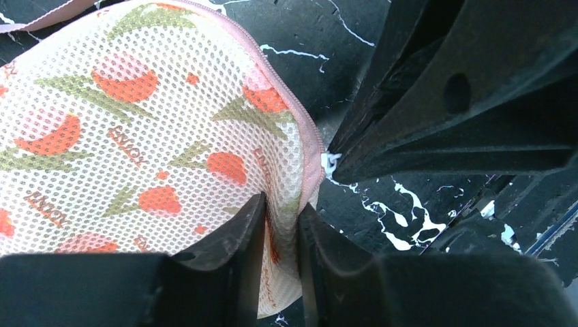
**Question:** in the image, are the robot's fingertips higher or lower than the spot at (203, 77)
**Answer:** The robot's fingertips are lower in the image.

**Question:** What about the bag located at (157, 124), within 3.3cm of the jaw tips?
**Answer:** nope

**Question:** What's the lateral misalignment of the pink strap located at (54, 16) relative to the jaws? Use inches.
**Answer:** It's 5.2in to the left.

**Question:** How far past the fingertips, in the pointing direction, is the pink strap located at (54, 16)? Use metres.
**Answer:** The pink strap located at (54, 16): 0.092m.

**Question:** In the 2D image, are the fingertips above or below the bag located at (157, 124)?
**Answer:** The fingertips appear below the bag located at (157, 124) in the 2D image.

